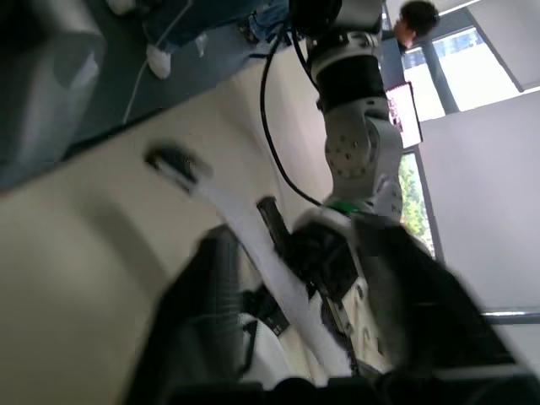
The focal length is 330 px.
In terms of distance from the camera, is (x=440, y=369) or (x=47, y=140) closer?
(x=440, y=369)

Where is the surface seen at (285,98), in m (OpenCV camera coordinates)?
(0.020, -0.153, 0.469)

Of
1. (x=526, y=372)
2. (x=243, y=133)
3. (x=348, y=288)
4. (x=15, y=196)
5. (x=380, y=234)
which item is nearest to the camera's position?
(x=526, y=372)

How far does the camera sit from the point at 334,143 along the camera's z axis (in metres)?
0.262

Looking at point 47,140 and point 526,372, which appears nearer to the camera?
point 526,372

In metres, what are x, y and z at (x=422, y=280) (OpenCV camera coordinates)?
(0.033, 0.016, 0.072)

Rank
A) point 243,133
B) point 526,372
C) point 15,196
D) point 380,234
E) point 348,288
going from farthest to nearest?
1. point 243,133
2. point 348,288
3. point 15,196
4. point 380,234
5. point 526,372

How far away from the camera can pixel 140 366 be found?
61mm

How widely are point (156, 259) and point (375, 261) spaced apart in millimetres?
164

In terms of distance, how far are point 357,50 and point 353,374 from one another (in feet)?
0.819

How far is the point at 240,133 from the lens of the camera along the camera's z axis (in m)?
0.337

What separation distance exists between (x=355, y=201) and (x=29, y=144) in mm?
211

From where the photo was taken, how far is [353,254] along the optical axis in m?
0.105

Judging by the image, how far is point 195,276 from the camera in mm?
76

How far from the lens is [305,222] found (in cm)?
24.3

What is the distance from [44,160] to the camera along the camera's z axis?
15.9cm

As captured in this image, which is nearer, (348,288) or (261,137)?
(348,288)

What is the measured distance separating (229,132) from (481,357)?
28.9 centimetres

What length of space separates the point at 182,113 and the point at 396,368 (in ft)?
0.772

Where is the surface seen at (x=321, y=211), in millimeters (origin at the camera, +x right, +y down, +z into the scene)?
(38, 4, 248)

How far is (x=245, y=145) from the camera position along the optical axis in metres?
0.342

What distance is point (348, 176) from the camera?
0.266 m

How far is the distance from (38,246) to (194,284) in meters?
0.117
